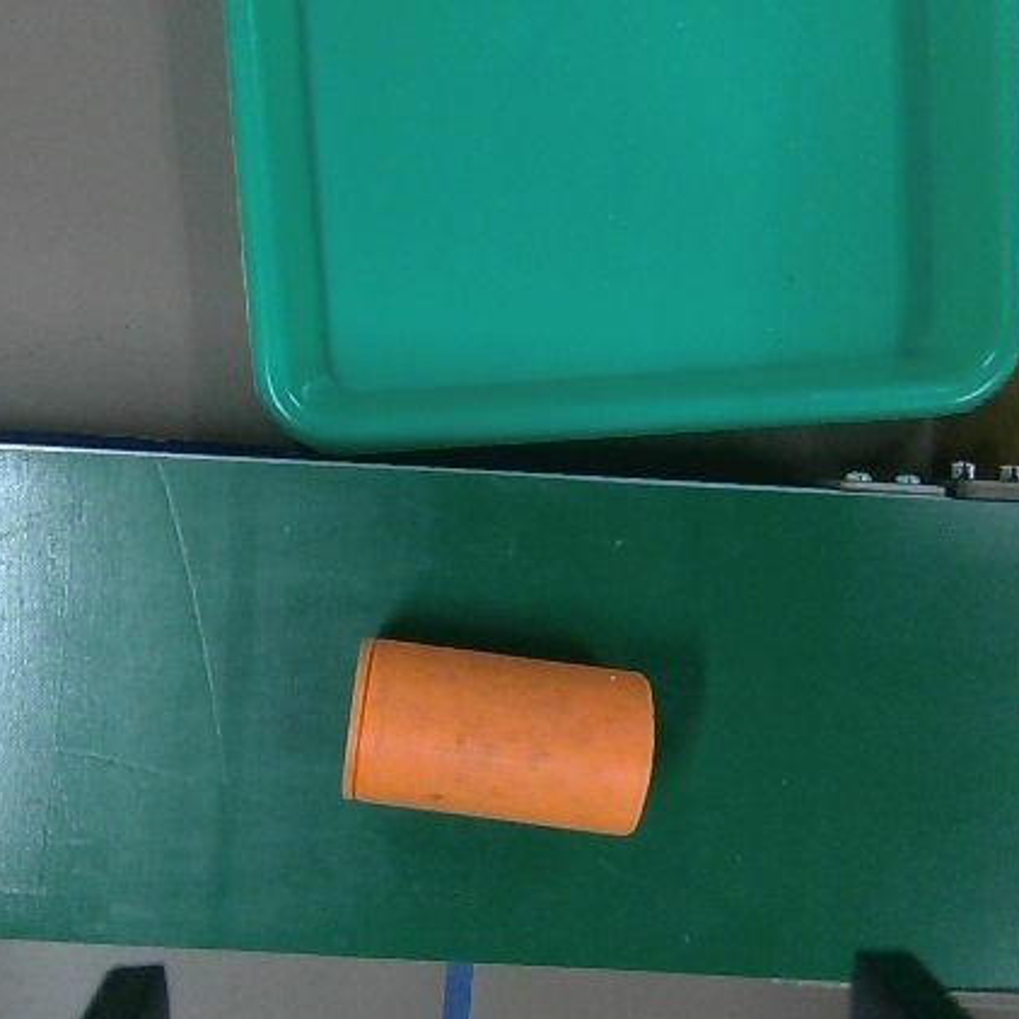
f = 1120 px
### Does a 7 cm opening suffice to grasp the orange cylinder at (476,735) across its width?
Yep.

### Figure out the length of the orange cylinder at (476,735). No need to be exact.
8 cm.

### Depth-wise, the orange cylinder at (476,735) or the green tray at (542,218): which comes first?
The orange cylinder.

